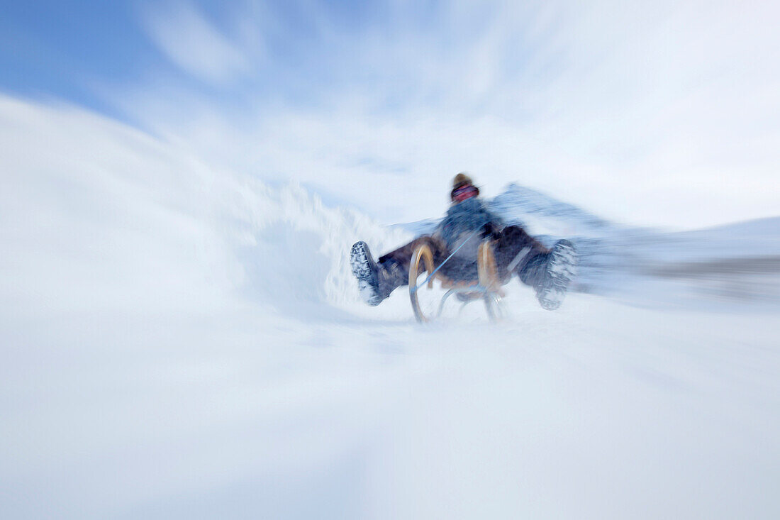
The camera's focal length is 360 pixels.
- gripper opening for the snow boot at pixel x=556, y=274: 0.12 m
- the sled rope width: 0.01 m
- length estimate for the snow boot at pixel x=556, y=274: 0.29 m
